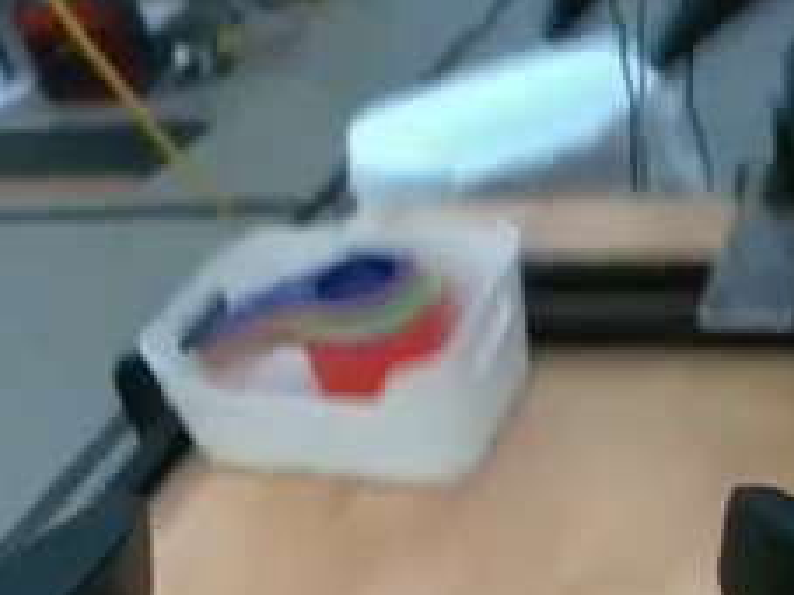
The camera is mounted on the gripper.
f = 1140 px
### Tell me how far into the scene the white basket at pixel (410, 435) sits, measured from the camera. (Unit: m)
approx. 0.577 meters

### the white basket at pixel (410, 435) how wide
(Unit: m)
approx. 0.216 meters

